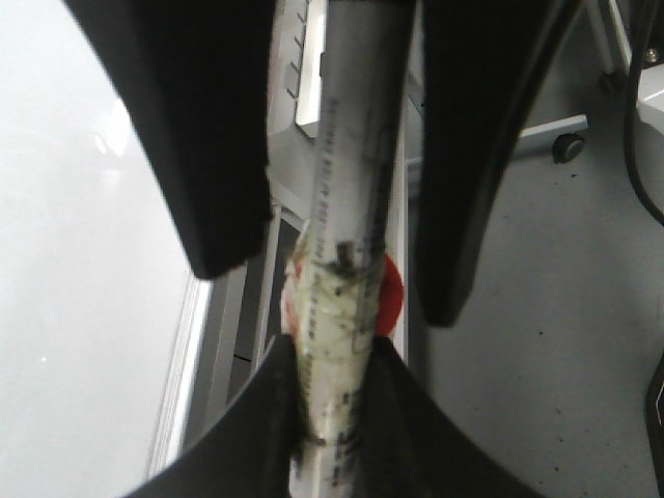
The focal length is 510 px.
At what distance from the camera does the spot at (x=648, y=321) appear, in millimeters?
Around 910 millimeters.
What's the depth of the spot at (x=585, y=327) in this frame, in millimeters?
Around 956 millimeters.
quick check: the spot at (x=560, y=127) or the spot at (x=495, y=412) closer to cam?
The spot at (x=495, y=412).
Guess how far the spot at (x=7, y=423) is from the lens. Measure in millimeters.
Around 278 millimeters.
distance from camera to the spot at (x=542, y=302), in millimeters?
Around 1014 millimeters.
Work out how far the spot at (x=7, y=423) is from the spot at (x=648, y=321). Measure in millimeters.
Around 969 millimeters.
